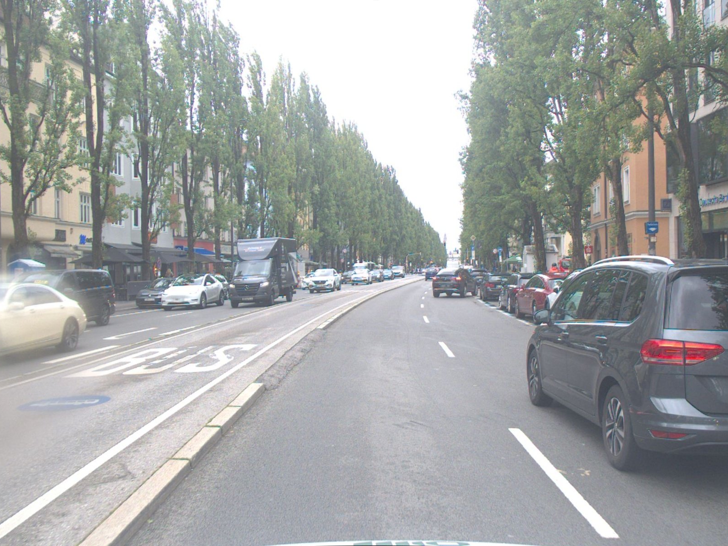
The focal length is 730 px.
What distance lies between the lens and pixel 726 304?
16.1 ft

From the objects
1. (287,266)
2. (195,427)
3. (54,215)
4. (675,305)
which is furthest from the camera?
(54,215)

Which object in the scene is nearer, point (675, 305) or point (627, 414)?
point (675, 305)

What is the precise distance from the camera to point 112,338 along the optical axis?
65.3ft

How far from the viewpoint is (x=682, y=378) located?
496 centimetres

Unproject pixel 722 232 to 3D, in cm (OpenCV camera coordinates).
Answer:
(1727, -186, 3520)

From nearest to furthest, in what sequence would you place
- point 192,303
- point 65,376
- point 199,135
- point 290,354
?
point 65,376
point 290,354
point 192,303
point 199,135

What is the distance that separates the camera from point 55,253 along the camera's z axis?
46.7m

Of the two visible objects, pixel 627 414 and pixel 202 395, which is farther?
pixel 202 395

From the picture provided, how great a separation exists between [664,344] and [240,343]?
11.4 m

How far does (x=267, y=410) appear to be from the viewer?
8.04 m

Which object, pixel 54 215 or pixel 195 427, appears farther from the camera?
pixel 54 215

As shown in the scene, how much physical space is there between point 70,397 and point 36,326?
6690 mm

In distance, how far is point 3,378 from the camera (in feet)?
40.1

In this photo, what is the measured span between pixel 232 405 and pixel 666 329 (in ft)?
15.1

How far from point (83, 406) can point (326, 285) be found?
148 ft

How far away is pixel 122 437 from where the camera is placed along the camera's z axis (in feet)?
21.4

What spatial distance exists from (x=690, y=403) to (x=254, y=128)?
6710 cm

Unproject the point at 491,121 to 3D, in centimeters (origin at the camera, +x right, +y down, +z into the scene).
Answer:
(943, -1064, 5409)

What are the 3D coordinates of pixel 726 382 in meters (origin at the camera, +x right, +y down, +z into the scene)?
(2.15, 0.62, 4.34)

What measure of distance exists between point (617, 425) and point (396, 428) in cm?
212

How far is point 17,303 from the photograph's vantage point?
47.6 ft

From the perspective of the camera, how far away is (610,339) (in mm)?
6051
